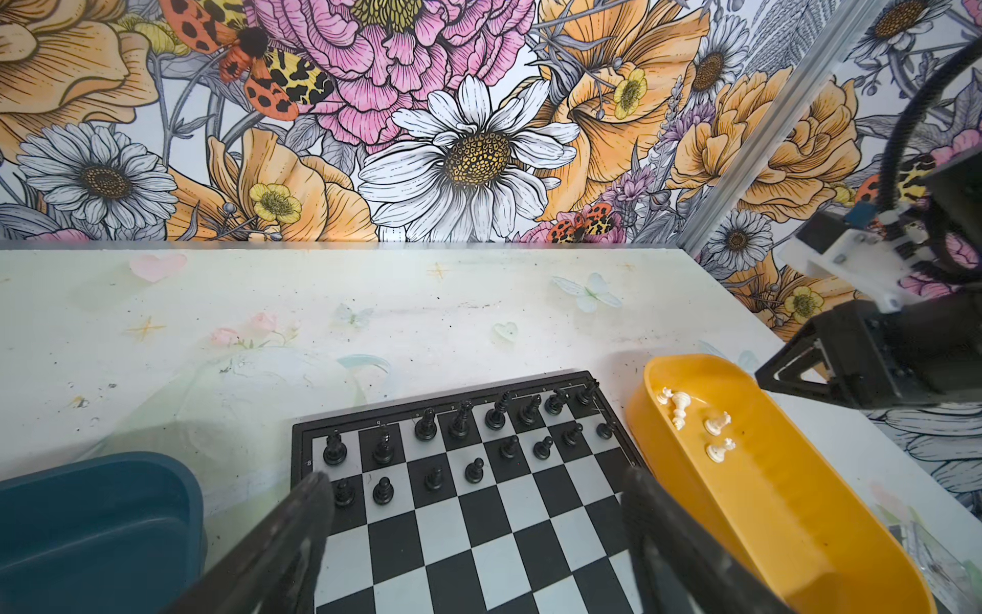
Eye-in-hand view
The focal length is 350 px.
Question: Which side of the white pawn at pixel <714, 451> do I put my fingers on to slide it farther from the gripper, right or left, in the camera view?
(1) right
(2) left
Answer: 2

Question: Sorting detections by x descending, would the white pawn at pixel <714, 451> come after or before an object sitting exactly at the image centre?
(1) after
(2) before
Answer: 2

